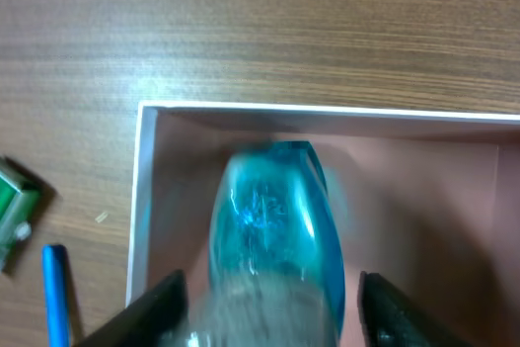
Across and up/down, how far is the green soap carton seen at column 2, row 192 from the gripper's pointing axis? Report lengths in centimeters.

21.1 centimetres to the left, 4.5 centimetres down

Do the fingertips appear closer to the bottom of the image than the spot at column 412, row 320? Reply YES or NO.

NO

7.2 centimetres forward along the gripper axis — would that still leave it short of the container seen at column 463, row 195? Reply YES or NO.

YES

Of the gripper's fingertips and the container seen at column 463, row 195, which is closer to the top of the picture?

The container seen at column 463, row 195

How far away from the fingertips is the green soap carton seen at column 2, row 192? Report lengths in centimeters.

Around 25.5 centimetres

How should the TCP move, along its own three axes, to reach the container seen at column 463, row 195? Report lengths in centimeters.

11.7 centimetres to the right, 3.1 centimetres down, 11.0 centimetres forward

